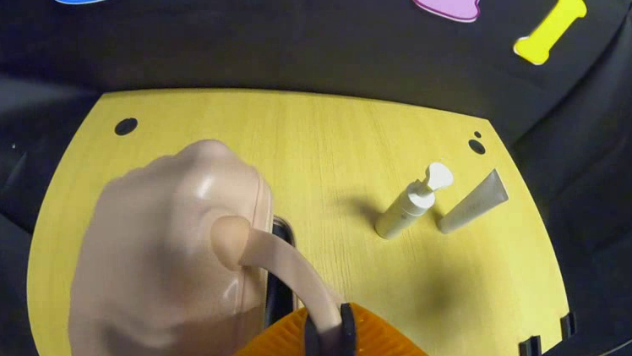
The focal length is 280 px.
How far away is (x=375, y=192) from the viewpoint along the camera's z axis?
0.51 m

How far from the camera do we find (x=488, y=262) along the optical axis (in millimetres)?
453

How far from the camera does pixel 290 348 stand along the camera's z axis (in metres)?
0.09

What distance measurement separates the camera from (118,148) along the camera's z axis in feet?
1.49

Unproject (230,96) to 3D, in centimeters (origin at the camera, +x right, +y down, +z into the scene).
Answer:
(-20.3, -21.6, 58.7)

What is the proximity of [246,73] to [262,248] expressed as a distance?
1.642 feet

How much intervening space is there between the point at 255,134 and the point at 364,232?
0.30 m

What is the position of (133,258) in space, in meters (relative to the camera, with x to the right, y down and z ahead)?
(-0.110, 0.053, 0.129)

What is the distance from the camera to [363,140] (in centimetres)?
58.1

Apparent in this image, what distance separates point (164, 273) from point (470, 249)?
0.53 meters

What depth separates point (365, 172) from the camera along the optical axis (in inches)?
20.83

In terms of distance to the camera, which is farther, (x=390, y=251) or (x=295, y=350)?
(x=390, y=251)

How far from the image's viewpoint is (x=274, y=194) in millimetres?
464

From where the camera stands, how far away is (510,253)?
478 millimetres

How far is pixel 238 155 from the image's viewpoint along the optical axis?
49.8 cm

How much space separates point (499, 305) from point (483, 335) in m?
0.08

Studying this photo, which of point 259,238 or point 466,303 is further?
point 466,303

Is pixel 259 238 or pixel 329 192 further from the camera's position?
pixel 329 192

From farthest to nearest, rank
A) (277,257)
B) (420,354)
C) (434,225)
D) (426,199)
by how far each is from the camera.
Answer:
(434,225)
(426,199)
(277,257)
(420,354)

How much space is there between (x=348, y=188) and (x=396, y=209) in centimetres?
13.2

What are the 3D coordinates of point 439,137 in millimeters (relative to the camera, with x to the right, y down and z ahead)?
(323, -123, 648)

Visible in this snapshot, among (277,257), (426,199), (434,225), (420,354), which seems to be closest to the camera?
(420,354)

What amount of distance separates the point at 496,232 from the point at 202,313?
0.61 metres
